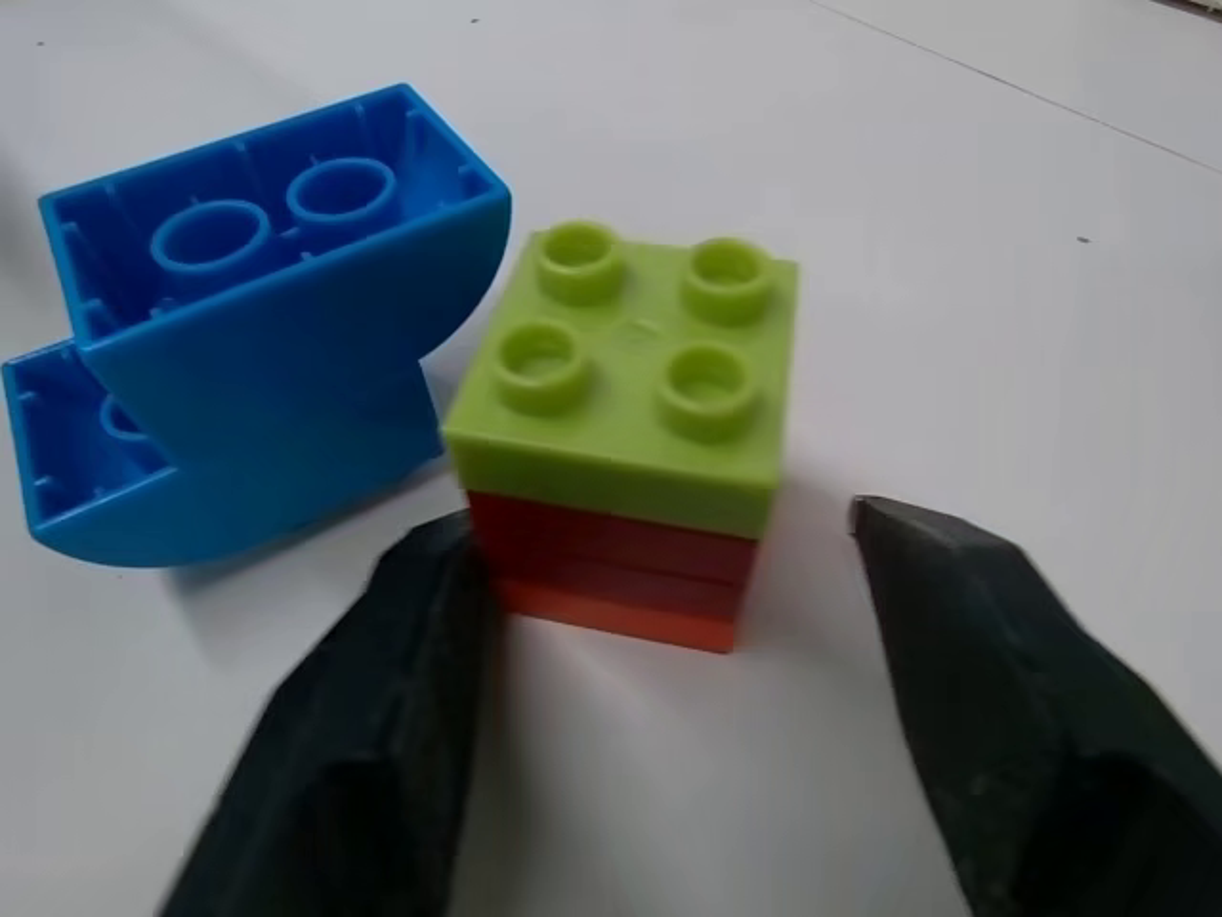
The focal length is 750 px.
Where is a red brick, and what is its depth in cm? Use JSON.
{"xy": [613, 556], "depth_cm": 8.3}
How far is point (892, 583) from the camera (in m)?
0.090
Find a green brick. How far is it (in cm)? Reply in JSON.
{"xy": [632, 373], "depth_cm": 7.7}
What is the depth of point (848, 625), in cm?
9.9
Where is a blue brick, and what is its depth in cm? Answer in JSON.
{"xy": [249, 381], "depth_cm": 8.4}
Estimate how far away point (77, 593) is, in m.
0.105
